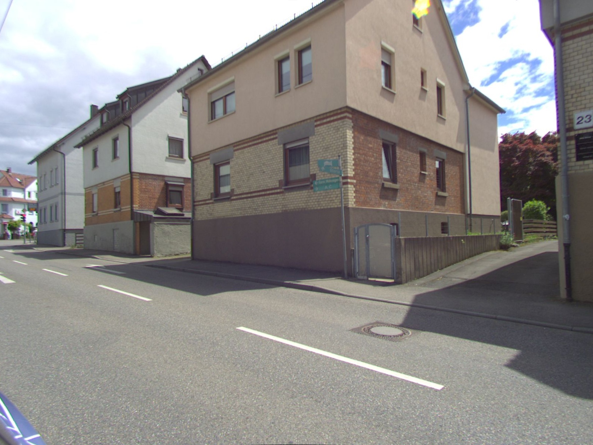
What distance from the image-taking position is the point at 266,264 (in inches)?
501

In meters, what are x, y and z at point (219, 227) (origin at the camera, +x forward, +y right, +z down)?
(14.76, -3.06, 0.19)

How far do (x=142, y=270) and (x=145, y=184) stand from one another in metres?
9.58

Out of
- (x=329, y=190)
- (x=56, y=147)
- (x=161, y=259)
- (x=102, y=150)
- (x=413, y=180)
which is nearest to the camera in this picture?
(x=329, y=190)

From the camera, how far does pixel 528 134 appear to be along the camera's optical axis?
28.4 m

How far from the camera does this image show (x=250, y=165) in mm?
13503

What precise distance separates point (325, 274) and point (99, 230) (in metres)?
19.8

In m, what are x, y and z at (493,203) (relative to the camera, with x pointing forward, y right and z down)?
(19.55, 10.40, -0.99)

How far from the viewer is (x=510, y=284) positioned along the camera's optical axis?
327 inches

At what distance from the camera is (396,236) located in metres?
9.31

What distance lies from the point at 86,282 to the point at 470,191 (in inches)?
616

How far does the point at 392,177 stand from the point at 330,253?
12.0 ft

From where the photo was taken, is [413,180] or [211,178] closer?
[413,180]

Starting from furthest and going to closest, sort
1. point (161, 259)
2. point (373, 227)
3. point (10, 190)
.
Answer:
point (10, 190) → point (161, 259) → point (373, 227)

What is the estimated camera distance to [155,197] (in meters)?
21.9

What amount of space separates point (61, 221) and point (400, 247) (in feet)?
101

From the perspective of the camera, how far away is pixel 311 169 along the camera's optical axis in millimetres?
11411

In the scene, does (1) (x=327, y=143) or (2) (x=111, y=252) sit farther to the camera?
(2) (x=111, y=252)

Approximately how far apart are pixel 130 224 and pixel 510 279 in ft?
61.6

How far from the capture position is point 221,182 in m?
15.6

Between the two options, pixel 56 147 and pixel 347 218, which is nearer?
pixel 347 218

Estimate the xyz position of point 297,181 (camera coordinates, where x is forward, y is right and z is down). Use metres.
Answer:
(11.96, 0.04, -1.27)

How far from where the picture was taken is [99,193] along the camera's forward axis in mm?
24716
